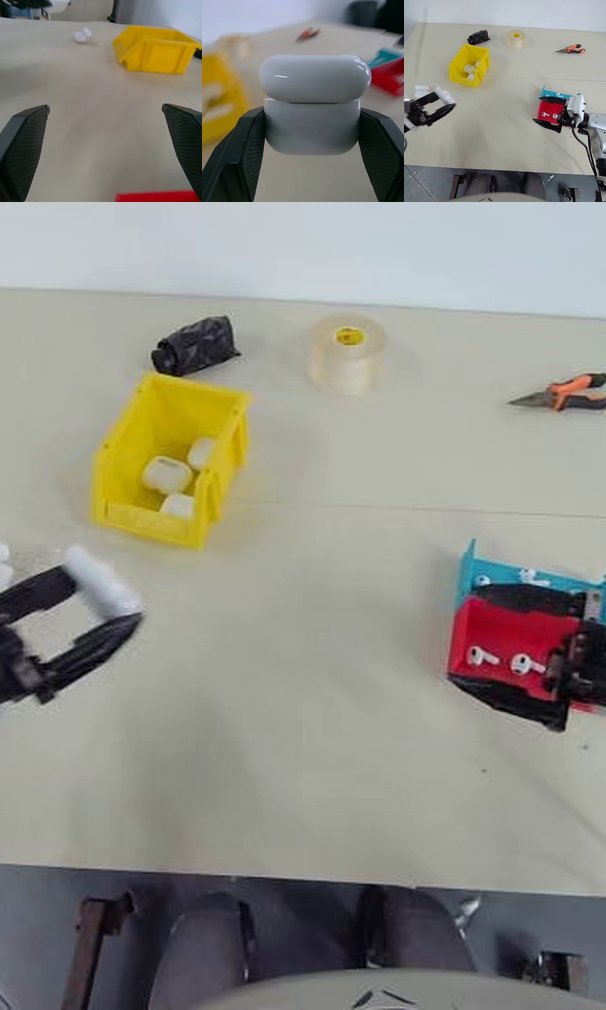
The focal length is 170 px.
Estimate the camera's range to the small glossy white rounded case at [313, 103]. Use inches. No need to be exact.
3 inches

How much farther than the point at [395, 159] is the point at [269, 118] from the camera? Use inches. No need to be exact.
1 inch

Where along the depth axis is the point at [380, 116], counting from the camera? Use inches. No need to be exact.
3 inches

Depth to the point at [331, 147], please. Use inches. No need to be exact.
3 inches

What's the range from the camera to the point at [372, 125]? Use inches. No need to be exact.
3 inches

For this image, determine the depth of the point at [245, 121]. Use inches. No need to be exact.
3 inches

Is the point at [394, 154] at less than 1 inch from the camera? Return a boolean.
false

